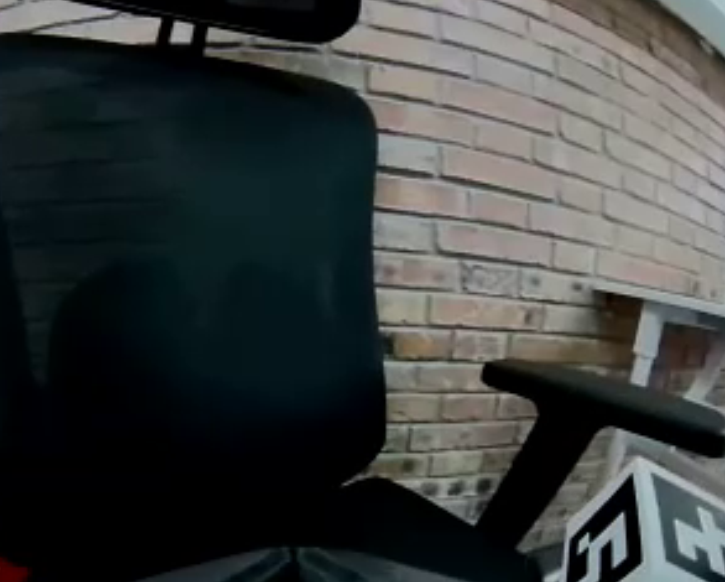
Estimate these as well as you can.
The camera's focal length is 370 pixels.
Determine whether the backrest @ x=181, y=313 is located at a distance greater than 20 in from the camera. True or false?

False

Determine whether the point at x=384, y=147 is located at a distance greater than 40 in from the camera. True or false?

False

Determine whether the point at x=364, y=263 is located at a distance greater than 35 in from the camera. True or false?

False

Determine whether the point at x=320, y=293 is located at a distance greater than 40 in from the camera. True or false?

False

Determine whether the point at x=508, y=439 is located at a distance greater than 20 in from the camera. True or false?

True

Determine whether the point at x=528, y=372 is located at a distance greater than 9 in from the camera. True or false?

True

